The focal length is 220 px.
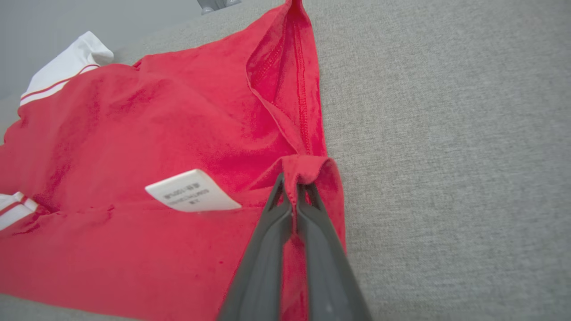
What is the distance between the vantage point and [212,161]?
0.516ft

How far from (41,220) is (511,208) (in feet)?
1.104

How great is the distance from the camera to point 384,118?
0.482 ft

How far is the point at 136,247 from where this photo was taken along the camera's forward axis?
143 mm

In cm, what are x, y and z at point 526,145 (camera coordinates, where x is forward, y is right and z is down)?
(12.1, 14.0, -0.8)

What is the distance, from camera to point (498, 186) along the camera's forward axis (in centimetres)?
11.7

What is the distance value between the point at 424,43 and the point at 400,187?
0.120 m

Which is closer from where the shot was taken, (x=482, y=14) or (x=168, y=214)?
(x=168, y=214)

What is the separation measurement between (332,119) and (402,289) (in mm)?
108

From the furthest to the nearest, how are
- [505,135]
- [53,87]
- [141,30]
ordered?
[141,30] > [53,87] > [505,135]

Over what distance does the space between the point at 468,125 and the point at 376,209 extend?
79 mm

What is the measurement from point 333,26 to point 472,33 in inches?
4.26

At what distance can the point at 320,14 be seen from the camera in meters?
0.211

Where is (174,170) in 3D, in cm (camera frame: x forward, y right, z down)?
(16.2, -8.1, 0.8)

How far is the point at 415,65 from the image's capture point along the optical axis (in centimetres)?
16.0

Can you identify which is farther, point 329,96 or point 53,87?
point 53,87

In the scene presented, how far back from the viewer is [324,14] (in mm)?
210

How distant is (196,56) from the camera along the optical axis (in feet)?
0.690

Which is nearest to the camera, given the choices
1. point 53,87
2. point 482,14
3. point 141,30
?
point 482,14

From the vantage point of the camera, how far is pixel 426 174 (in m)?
0.127

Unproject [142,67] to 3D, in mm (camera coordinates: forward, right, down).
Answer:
(216, -142, -92)

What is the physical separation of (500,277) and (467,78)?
0.123 meters

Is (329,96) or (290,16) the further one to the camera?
(290,16)
